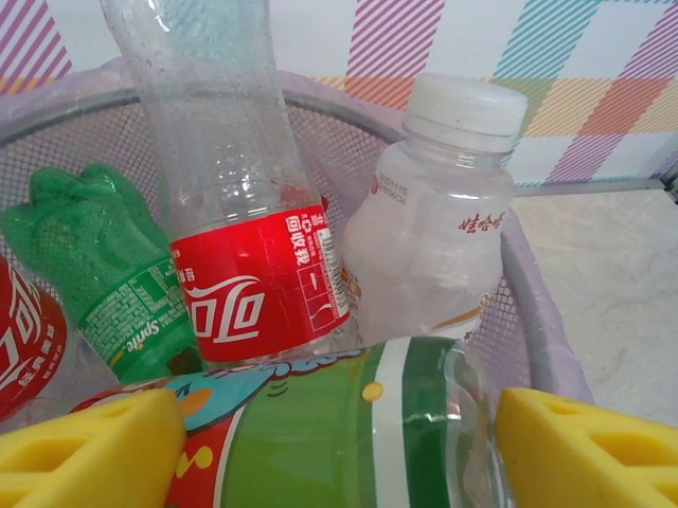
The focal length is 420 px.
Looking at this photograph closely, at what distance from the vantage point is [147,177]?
24.7cm

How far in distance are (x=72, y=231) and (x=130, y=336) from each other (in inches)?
2.20

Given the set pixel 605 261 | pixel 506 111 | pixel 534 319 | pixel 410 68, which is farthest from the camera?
pixel 605 261

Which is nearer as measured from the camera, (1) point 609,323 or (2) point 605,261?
(1) point 609,323

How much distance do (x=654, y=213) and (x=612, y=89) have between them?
22.2cm

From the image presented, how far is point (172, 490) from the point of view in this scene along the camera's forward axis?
0.087m

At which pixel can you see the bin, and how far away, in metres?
(535, 307), 0.165 metres

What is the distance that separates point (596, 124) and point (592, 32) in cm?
15.8

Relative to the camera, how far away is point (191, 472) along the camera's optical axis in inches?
3.48

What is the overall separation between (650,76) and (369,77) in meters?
0.375

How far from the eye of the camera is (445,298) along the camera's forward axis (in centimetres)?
14.0

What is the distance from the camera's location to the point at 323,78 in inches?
17.31

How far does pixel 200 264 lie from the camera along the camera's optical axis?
142 millimetres

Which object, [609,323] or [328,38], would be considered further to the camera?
[609,323]

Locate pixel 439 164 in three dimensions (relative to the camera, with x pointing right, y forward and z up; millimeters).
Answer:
(36, 140, 31)

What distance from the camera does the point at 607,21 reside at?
0.449 m

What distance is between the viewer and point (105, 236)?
0.186 meters

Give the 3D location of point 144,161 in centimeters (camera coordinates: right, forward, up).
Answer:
(-10.9, 23.9, 5.4)
